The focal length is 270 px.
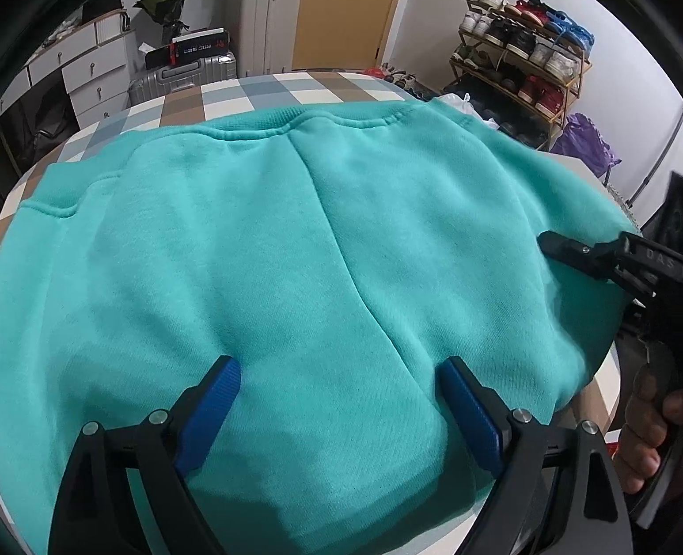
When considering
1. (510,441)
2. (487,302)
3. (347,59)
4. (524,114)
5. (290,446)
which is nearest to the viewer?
(510,441)

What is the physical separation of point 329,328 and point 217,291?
4.9 centimetres

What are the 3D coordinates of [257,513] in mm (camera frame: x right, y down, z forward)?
(-30, 84, 67)

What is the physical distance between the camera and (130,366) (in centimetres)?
8.0

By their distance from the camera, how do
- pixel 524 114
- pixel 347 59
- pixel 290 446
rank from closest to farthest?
1. pixel 290 446
2. pixel 524 114
3. pixel 347 59

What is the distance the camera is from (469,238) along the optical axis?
0.421 feet

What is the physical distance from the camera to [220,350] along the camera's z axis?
9.7 cm

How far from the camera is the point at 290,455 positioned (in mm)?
79

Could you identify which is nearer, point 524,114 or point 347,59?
point 524,114

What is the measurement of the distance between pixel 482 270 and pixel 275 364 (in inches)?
4.05

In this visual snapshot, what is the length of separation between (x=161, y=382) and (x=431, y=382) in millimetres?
106

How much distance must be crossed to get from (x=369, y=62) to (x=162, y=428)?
2.301 metres

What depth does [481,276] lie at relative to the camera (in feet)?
0.391

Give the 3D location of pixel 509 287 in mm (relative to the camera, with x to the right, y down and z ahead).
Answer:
(81, 4, 114)

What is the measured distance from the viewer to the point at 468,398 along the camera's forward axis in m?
0.080

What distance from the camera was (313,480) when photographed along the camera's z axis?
0.246 ft

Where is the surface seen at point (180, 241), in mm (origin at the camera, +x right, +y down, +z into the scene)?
(-75, -18, 111)

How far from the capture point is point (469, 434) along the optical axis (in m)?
0.074

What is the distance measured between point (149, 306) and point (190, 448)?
0.062 metres

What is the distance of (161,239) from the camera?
4.22 inches

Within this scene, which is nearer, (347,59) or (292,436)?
(292,436)

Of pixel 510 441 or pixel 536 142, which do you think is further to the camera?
pixel 536 142
